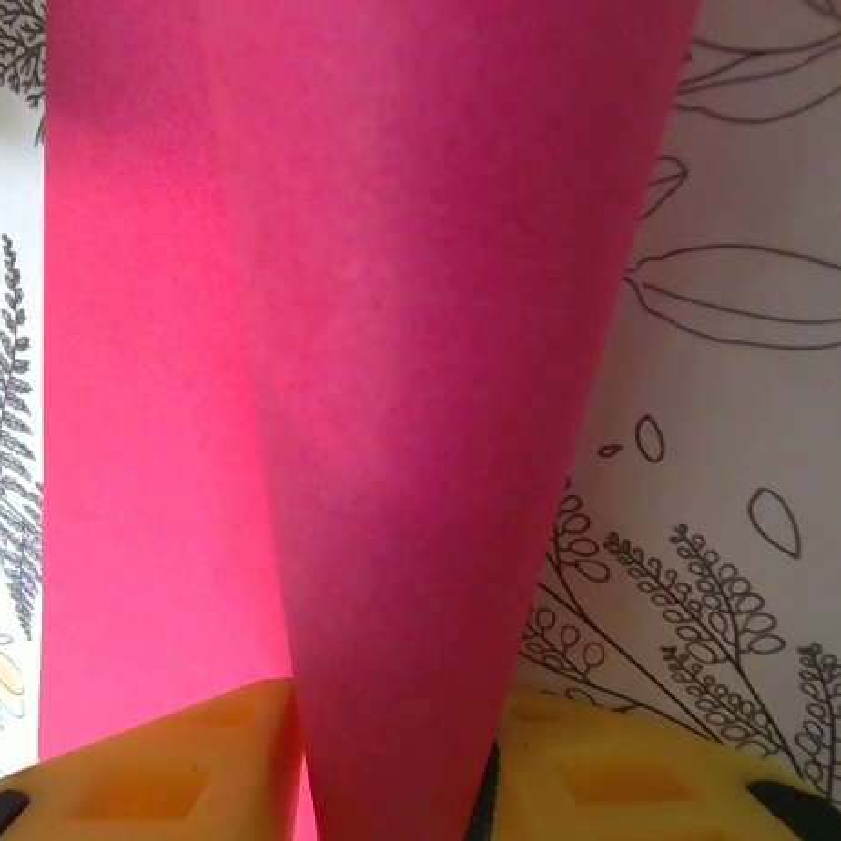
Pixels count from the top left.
Input: lateral/vertical alignment correction for the sheet at pixel (426, 364)
Output: 0.3 cm to the right, then 5.4 cm up
